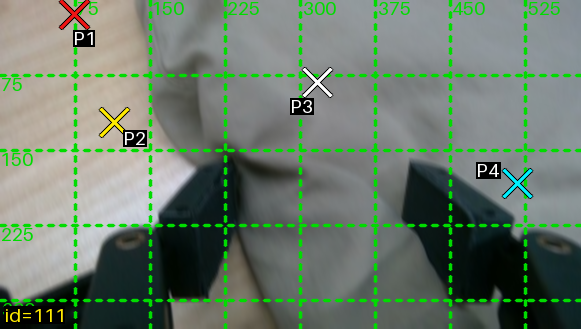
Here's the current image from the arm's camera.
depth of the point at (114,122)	12.2 centimeters
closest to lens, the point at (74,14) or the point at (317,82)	the point at (317,82)
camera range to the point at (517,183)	10.0 centimeters
